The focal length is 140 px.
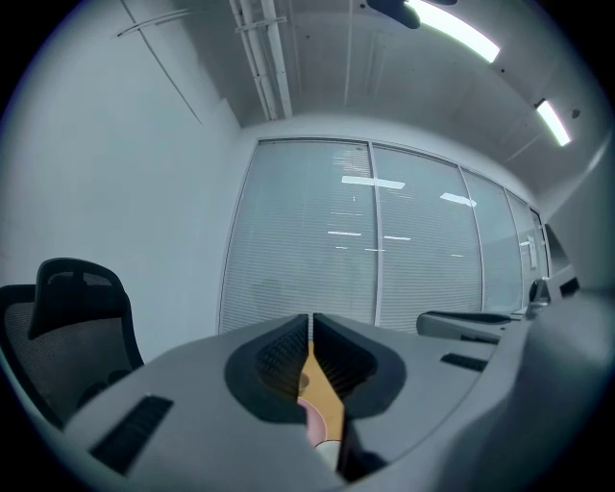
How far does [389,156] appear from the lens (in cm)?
110.4

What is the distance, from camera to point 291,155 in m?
1.166

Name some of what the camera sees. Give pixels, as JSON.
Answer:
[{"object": "pink plate", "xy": [312, 417]}, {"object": "black office chair", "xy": [67, 326]}]

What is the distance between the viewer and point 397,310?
796 millimetres

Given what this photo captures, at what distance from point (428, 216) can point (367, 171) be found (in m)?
0.614

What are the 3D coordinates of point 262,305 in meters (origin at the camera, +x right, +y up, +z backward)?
(-0.295, -0.406, -0.871)

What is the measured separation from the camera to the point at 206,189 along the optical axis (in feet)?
3.199

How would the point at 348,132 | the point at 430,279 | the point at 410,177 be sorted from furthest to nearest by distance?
the point at 348,132
the point at 410,177
the point at 430,279

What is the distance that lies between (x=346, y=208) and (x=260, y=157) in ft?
3.001

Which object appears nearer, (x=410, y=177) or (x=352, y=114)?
(x=410, y=177)

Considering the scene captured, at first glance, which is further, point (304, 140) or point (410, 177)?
point (304, 140)

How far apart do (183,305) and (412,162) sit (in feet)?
7.203

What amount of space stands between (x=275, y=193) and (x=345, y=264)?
74.0cm

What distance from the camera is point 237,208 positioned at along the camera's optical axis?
1.054 metres

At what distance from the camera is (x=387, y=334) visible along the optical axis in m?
0.064

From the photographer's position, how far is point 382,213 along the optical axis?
0.968 metres

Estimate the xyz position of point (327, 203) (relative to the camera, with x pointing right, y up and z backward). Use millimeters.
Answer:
(139, 289, -1027)

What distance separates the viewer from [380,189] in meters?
1.019
